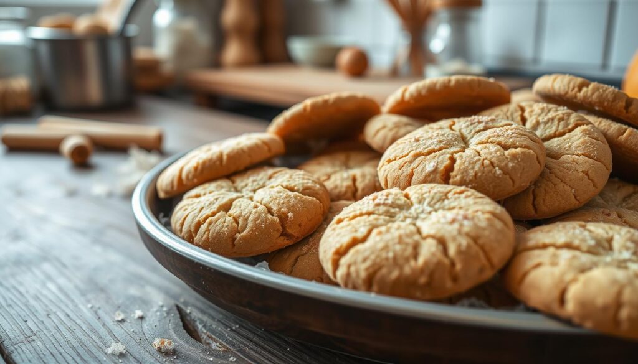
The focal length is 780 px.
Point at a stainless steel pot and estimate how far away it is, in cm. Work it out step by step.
Position in the image: (83, 69)
Edges: (35, 58), (132, 78)
Size in pixels = sqrt((132 - 35)^2 + (78 - 58)^2) = 99 px
Actual size ≈ 10.8 cm
Depth = focal length * actual size / size in pixels = 780 * 10.8 / 99 = 85.1 cm
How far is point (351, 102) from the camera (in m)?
0.496
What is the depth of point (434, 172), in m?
0.433
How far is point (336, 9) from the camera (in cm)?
107.2
